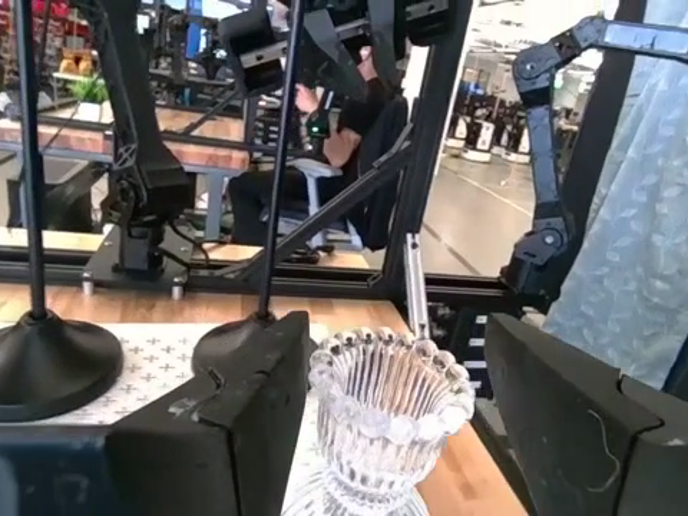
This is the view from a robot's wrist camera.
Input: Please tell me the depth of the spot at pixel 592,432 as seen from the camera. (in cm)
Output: 6.5 cm.
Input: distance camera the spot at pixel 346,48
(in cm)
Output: 37.1 cm.
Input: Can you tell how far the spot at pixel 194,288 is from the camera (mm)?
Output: 642 mm.
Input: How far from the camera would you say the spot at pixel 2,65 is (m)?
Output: 4.395 m.
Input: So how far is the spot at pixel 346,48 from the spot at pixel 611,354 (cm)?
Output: 256.8 cm.
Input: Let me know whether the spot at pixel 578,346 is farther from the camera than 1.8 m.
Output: Yes.
